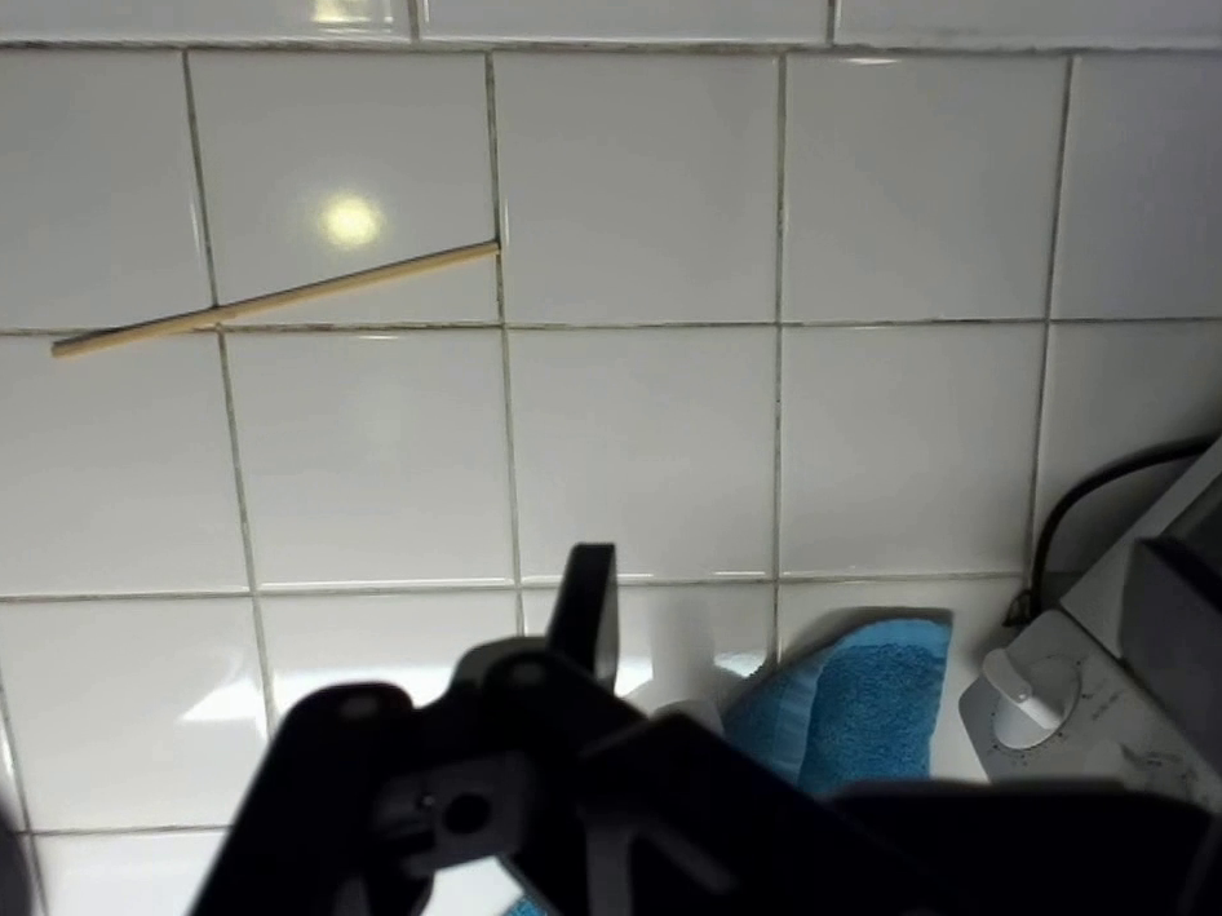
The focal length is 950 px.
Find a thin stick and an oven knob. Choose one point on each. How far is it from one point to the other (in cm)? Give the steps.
Thin stick: at (275, 301), depth: about 37.5 cm
Oven knob: at (1028, 700), depth: about 34.4 cm
Offset in the image plane: about 32.4 cm
Depth offset = 37.5 - 34.4 = 3.1 cm
Total distance = sqrt(offset in the image plane^2 + depth offset^2) = sqrt(32.4^2 + 3.1^2) = 32.5 cm
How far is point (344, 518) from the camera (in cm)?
39.8
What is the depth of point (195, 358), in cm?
37.9
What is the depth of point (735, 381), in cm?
39.3
